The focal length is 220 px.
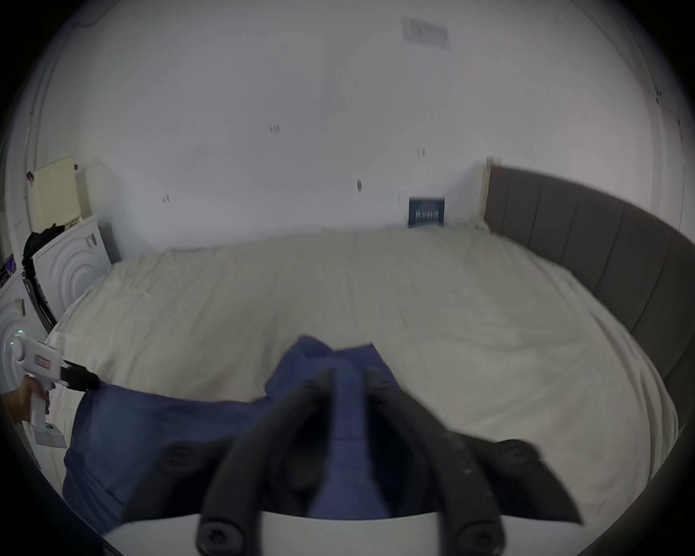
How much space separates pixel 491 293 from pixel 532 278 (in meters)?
0.171

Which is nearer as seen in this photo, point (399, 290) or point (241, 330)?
point (241, 330)

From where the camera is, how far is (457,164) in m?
0.816

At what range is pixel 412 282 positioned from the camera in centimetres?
48.9

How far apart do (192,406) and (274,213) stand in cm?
83.5

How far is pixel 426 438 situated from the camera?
0.051m

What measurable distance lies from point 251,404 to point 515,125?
143.3 cm

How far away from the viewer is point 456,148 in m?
0.777

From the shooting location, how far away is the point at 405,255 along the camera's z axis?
0.615 m

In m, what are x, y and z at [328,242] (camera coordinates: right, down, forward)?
(-0.065, -0.123, 0.744)

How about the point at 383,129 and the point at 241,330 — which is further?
the point at 383,129

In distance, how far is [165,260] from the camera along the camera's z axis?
729mm

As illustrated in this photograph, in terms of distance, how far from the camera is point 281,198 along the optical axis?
2.852 ft

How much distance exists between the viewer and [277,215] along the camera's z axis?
90.6 cm

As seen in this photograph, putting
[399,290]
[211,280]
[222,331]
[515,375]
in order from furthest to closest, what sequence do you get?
[211,280]
[399,290]
[222,331]
[515,375]

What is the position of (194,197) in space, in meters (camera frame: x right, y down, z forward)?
(-0.736, -0.384, 0.820)

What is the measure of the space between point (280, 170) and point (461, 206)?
2.789 feet

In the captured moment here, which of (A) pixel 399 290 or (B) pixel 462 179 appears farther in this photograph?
(B) pixel 462 179

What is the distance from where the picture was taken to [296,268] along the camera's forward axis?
0.585 m

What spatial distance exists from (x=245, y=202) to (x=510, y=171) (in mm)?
1122

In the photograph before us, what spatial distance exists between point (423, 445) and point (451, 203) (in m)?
1.061

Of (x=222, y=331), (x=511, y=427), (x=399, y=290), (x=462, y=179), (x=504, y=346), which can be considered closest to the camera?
(x=511, y=427)

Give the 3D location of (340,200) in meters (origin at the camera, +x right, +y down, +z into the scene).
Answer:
(-0.032, -0.335, 0.890)
